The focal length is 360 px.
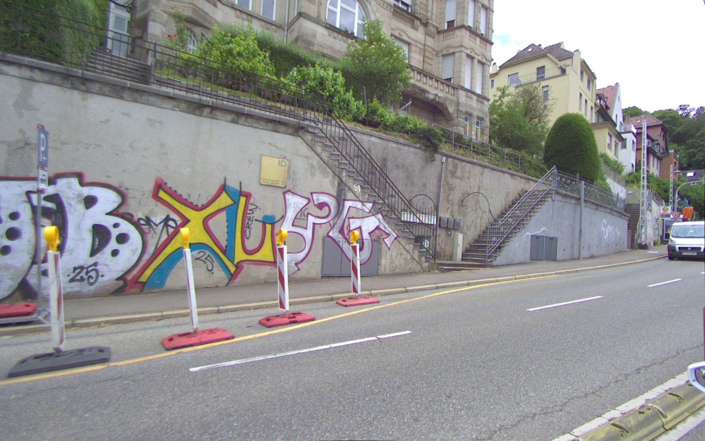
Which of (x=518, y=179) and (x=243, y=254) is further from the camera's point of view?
(x=518, y=179)

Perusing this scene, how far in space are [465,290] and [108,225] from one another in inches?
326

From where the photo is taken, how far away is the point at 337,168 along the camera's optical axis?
10.3 m

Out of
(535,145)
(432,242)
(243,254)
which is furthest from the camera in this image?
(535,145)

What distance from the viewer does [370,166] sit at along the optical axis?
1266 cm

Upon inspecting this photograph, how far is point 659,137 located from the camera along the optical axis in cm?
7572

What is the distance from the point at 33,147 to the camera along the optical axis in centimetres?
567

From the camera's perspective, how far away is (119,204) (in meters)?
7.61

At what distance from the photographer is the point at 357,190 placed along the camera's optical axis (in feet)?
35.0

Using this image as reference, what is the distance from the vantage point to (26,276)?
682 centimetres

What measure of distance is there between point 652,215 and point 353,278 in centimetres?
3985

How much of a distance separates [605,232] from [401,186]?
16.0m

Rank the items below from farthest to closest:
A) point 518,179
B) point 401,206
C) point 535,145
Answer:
point 535,145 → point 518,179 → point 401,206

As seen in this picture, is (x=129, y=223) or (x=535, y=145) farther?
(x=535, y=145)

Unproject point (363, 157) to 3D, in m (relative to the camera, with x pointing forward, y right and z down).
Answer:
(12.53, 0.30, -2.17)

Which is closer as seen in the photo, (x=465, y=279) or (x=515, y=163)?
(x=465, y=279)

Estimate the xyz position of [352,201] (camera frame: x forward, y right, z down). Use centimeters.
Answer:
(1063, -8, -60)

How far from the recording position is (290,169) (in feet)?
31.5

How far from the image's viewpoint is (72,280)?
719 cm

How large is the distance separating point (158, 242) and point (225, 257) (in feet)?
4.85

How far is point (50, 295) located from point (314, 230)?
5.74 m

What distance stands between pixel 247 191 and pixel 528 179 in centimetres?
1540

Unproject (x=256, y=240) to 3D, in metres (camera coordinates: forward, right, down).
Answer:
(9.13, -2.50, 0.42)
